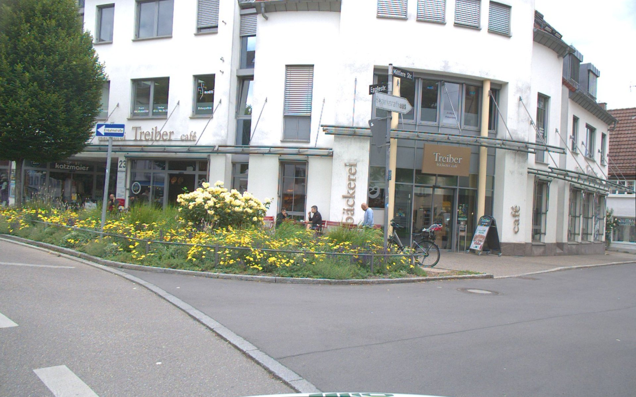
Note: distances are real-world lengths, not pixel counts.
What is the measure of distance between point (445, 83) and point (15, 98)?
47.3 ft

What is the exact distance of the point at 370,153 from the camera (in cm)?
1906

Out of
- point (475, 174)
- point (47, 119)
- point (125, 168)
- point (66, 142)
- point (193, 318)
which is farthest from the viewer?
point (125, 168)

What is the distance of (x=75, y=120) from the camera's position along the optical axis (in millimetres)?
17995

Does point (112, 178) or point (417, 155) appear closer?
point (417, 155)

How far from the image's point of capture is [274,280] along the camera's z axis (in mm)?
9288

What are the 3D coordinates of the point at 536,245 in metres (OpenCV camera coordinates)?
(8.64, 1.94, 21.71)

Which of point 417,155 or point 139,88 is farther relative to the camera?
point 139,88

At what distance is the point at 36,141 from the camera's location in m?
17.6

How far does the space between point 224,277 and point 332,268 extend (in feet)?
6.53

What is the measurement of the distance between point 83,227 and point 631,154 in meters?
35.6

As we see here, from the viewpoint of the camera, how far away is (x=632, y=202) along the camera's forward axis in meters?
35.1

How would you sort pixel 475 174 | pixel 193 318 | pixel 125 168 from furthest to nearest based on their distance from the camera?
pixel 125 168 > pixel 475 174 > pixel 193 318

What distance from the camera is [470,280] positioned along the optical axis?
11.3 m

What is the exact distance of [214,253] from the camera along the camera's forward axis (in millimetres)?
9937

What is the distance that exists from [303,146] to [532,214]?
393 inches

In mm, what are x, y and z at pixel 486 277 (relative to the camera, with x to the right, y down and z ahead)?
(3787, 1818, 12432)

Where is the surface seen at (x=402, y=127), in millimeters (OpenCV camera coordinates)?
(2897, -2360, 19598)

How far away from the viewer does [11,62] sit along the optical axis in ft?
54.5

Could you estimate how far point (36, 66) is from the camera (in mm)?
16544

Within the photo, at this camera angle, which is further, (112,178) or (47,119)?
(112,178)

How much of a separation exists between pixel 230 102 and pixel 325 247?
36.1 feet

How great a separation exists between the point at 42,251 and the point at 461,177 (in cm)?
1418
